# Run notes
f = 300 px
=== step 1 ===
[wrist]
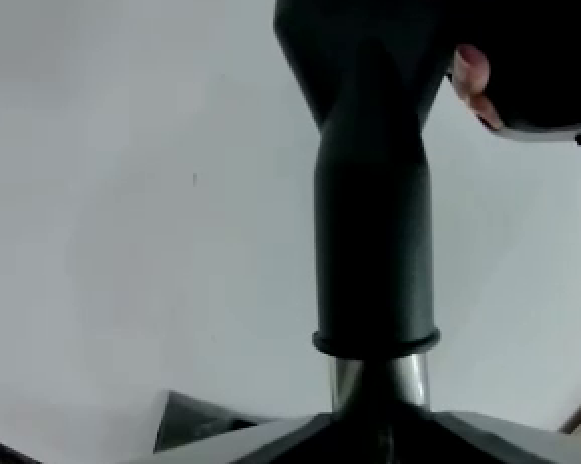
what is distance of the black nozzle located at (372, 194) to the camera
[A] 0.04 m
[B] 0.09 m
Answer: B
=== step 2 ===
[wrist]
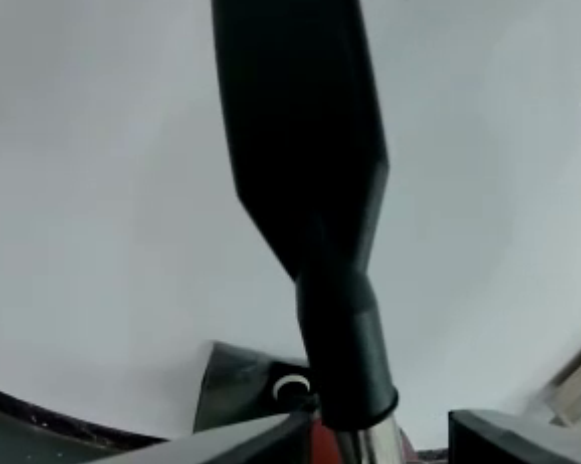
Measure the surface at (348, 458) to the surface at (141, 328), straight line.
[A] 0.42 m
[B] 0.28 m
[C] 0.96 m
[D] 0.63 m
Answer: A
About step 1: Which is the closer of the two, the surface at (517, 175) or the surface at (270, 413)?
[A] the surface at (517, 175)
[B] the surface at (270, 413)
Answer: A
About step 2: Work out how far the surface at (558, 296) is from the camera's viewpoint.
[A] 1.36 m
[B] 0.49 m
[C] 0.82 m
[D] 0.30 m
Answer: B
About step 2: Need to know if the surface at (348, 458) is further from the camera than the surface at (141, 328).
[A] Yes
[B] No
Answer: B
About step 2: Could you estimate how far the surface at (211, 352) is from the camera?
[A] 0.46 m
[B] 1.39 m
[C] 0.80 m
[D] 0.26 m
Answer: A
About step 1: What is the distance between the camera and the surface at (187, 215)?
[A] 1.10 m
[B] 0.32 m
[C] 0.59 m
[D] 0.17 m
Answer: B
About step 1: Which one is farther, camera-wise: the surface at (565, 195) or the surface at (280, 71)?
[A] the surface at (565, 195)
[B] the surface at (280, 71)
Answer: A
